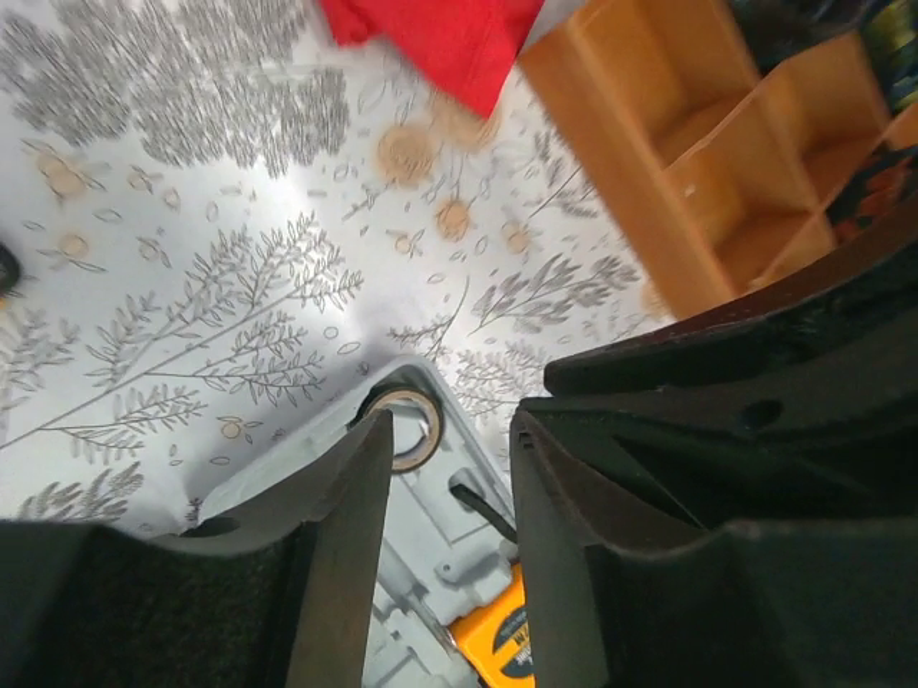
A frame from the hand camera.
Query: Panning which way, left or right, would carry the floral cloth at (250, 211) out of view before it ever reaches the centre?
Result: right
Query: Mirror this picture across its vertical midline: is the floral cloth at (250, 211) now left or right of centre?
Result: right
